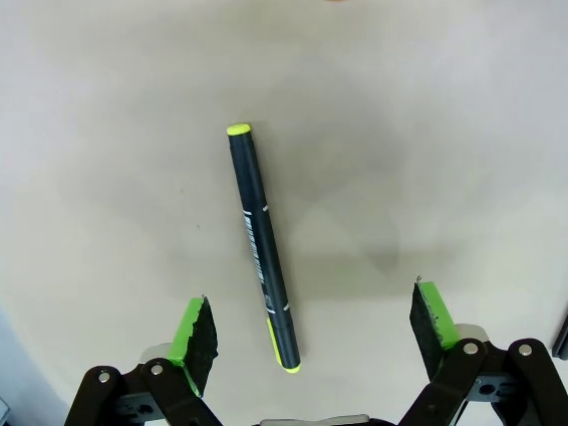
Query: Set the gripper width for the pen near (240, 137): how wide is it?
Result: My estimate is 1.0 centimetres.
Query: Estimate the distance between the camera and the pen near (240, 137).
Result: Around 13.6 centimetres.
